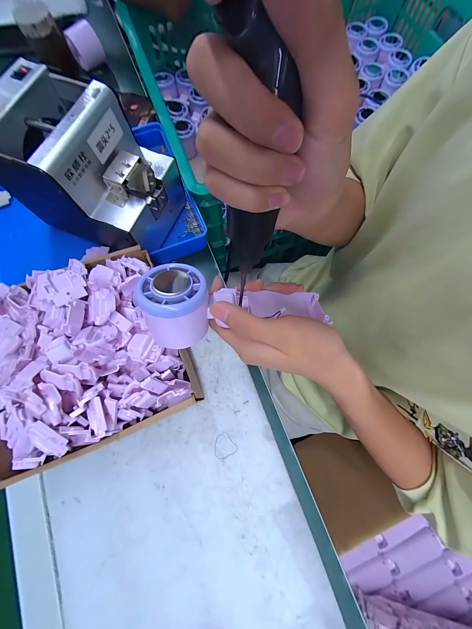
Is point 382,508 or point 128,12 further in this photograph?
point 128,12

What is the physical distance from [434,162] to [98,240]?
0.399 m

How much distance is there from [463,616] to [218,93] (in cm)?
77.2

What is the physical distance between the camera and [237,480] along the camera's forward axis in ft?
0.935

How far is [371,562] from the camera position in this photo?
42.6cm

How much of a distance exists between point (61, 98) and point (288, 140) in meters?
0.340

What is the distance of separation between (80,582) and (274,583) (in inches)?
8.25

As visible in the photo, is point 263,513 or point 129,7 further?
point 129,7

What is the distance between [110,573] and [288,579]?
0.191 m

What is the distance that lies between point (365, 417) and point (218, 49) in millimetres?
278

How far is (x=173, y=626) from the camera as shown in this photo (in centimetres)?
24.7

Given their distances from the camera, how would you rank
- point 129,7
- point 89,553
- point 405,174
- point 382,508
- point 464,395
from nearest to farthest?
1. point 464,395
2. point 405,174
3. point 89,553
4. point 382,508
5. point 129,7

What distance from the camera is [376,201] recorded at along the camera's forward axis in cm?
25.2

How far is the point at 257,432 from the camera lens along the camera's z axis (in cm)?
30.0

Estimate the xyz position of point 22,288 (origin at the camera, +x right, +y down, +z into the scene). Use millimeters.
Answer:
(-246, -30, 276)

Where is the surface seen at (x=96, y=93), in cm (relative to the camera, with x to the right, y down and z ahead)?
(-14.6, -23.2, 25.1)

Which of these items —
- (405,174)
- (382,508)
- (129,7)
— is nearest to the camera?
(405,174)

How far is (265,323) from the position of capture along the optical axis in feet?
0.598

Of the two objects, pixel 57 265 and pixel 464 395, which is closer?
pixel 464 395

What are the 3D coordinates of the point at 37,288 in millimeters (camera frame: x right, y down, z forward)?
(-215, -28, 259)

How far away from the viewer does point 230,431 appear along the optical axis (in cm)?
30.0

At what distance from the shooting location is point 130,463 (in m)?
0.291

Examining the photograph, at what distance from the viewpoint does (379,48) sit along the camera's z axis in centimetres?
56.0
